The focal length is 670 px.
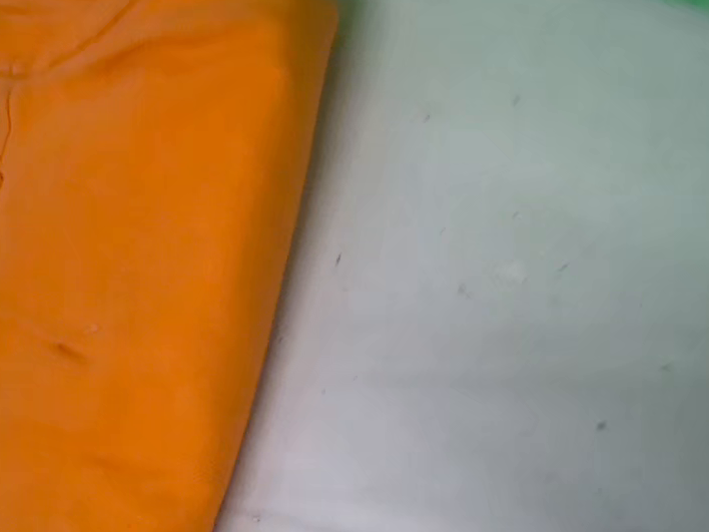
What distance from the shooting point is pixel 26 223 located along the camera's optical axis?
0.968 ft

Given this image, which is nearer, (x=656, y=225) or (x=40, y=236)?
(x=656, y=225)

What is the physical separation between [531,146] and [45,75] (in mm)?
231

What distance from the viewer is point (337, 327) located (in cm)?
22.7

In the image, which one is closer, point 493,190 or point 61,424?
point 493,190

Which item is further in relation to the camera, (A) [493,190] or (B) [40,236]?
(B) [40,236]

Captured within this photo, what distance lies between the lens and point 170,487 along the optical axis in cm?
21.3

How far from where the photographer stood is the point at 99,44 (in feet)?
0.968

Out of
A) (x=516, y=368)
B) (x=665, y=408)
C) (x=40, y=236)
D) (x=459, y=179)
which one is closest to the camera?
(x=665, y=408)

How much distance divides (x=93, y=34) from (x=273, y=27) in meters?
0.116

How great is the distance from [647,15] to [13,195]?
10.28 inches

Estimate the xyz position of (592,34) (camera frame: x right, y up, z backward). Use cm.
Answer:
(6.7, 5.9, -21.1)

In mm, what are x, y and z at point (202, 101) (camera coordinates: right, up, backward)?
(-54, 52, -244)

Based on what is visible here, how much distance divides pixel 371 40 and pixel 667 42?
98 millimetres

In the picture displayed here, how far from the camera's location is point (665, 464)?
0.165 m

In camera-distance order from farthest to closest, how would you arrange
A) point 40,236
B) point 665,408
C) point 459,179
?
point 40,236, point 459,179, point 665,408

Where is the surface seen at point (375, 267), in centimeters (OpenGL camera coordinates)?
(0.6, -0.2, -22.6)

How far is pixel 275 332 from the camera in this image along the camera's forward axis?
0.786 feet

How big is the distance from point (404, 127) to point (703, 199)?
0.309 ft

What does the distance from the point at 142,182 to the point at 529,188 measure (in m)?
0.139

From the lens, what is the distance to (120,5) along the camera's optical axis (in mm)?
297

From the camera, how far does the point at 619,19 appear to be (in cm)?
20.8

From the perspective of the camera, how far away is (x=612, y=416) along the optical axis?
6.87 inches
